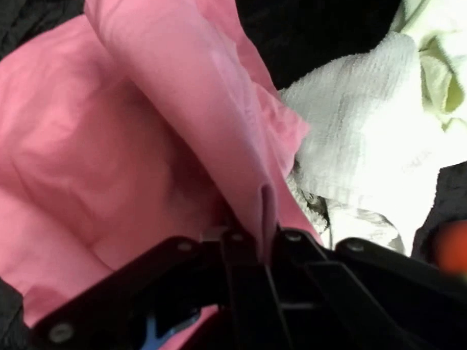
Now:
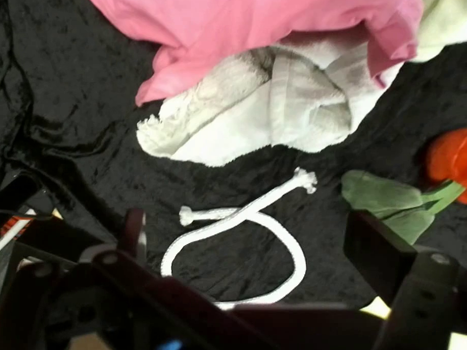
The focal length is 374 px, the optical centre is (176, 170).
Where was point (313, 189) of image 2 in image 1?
hidden
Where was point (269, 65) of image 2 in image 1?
[325, 211]
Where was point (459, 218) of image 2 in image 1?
hidden
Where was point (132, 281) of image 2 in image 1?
on the gripper
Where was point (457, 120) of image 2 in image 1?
[450, 214]
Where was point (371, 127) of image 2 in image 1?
hidden
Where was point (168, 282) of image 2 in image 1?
on the gripper
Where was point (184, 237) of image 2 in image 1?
out of view
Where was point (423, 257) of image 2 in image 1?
on the gripper
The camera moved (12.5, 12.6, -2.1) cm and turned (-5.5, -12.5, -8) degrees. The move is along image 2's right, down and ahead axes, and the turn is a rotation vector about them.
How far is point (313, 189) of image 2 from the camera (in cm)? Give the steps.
In image 1: hidden, so can't triangulate
Depth: about 44.2 cm
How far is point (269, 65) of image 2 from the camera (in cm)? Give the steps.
In image 1: (325, 211)
Lens distortion: small
Corrected for the turn = (325, 211) rotated by (5.5, 12.5, 8) degrees = (422, 206)
Disparity in x = 422 - 269 = 153 px
Pixels from centre = 422 - 176 = 246 px
Depth = (focal length * move right - pixels from centre * move ahead) / disparity = (374 * 12.5 - 246 * (-2.1)) / 153 = (4675 - (-516.6)) / 153 = 5191.6 / 153 = 33.9 cm
